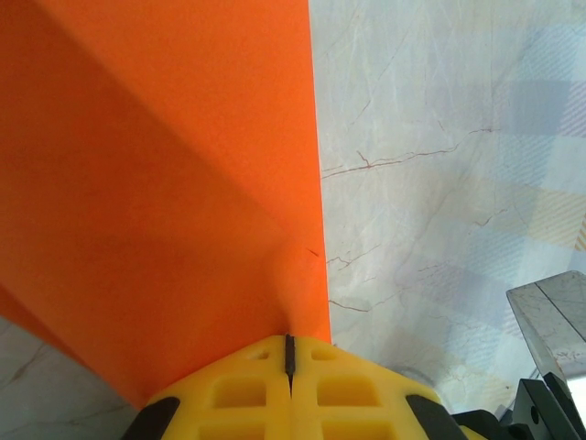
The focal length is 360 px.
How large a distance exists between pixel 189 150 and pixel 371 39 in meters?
0.06

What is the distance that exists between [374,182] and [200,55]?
0.213ft

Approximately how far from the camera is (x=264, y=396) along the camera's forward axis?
2.80 inches

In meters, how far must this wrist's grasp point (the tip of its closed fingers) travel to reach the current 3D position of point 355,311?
0.03

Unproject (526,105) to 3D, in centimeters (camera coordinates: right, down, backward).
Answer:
(13.1, -6.3, -19.4)

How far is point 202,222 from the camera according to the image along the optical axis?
2.66 inches

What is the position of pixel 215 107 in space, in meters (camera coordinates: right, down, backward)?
(-0.013, -0.020, -0.064)

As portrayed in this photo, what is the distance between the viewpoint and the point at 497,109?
16.4 cm

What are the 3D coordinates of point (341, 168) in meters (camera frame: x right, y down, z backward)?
(0.014, -0.014, -0.095)

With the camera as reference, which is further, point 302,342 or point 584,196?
point 584,196

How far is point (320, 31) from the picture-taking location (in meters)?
0.08

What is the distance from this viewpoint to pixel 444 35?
0.378 ft

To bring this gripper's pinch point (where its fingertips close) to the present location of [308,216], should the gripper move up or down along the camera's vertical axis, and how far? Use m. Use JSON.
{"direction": "up", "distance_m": 0.036}

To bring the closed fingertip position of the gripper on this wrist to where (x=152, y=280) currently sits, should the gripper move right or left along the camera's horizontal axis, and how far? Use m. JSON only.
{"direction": "left", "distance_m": 0.025}

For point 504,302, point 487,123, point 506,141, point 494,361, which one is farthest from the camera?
point 494,361

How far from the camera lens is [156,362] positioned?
67 millimetres

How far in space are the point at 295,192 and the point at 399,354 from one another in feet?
0.35

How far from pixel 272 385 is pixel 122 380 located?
2.7 cm

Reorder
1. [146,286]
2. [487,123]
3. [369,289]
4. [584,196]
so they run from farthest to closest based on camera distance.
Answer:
[584,196] → [487,123] → [369,289] → [146,286]

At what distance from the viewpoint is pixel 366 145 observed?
100 mm

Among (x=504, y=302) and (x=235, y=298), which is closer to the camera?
(x=235, y=298)

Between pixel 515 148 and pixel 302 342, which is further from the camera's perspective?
pixel 515 148

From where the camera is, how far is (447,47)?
11.8 cm

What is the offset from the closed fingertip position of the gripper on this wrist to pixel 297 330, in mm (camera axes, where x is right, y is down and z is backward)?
(2, -6, -2)

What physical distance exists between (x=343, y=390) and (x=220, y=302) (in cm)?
3.1

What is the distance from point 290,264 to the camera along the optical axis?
87 millimetres
